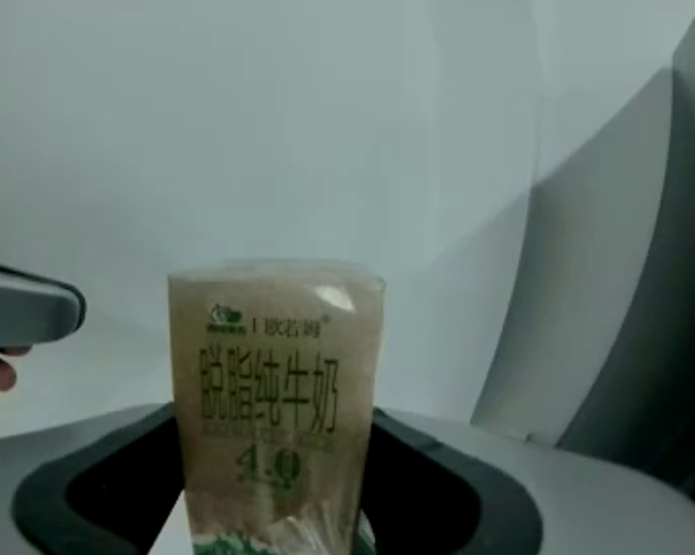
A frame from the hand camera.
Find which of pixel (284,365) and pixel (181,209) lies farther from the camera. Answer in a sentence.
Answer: Between pixel (284,365) and pixel (181,209), the one lying at greater depth is pixel (181,209).
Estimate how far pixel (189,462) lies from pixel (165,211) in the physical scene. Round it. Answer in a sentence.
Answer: The estimated distance from pixel (189,462) to pixel (165,211) is 21 centimetres.
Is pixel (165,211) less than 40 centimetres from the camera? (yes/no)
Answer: Yes
